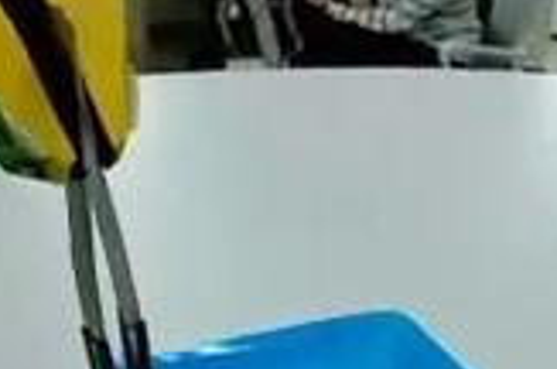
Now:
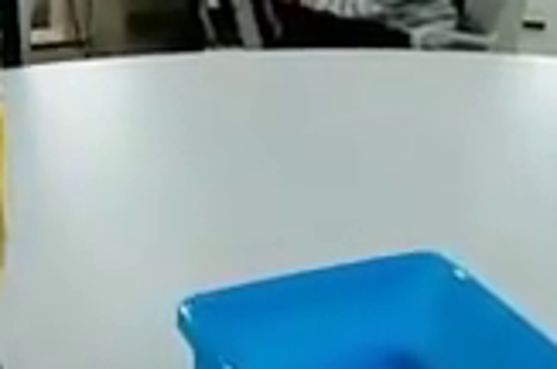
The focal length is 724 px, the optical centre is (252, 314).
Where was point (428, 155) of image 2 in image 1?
[423, 185]
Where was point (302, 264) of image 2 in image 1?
[270, 310]
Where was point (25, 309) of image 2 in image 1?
out of view
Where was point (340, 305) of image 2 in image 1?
out of view
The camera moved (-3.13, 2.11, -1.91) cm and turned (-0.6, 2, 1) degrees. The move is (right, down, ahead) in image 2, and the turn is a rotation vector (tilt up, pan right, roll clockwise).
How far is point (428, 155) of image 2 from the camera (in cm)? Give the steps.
Same point in image 1: (423, 185)
Lens distortion: too large to triangulate
Estimated depth ≈ 55.8 cm
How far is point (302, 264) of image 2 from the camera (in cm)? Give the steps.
Same point in image 1: (270, 310)
Lens distortion: small
Without the rotation = (270, 310) rotated by (0.6, -2, -1) degrees = (245, 302)
Parallax in x = 245 - 302 = -57 px
Pixels from centre = 245 - 252 = -7 px
Depth = (focal length × move right - pixels from centre × move ahead) / parallax = (724 × (-3.13) - (-7) × (-1.91)) / (-57) = (-2266.12 - 13.37) / (-57) = -2279.49 / (-57) = 40.0 cm
